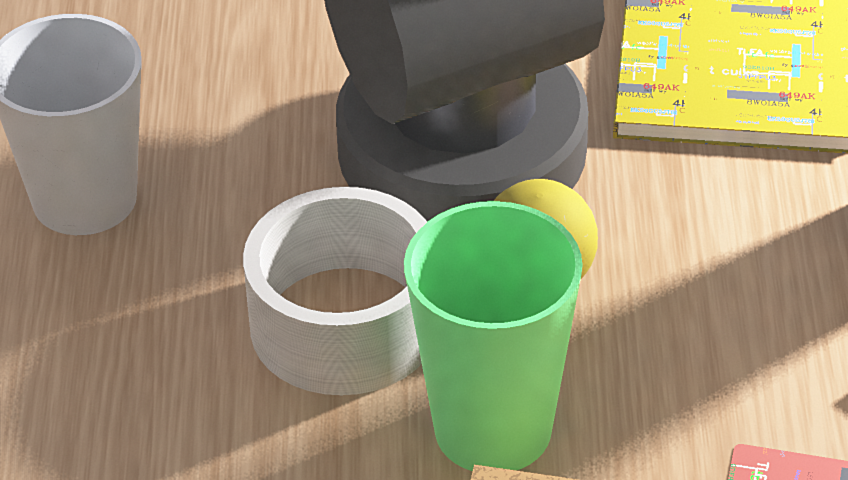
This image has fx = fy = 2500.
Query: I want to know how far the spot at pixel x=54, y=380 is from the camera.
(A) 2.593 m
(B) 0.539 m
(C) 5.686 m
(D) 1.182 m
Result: D
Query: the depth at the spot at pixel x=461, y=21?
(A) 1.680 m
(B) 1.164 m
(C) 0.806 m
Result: B
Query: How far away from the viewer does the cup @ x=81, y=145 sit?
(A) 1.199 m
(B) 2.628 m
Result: A
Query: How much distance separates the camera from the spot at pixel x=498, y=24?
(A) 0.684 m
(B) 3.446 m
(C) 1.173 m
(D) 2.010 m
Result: C
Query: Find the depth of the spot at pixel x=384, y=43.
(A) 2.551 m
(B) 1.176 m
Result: B
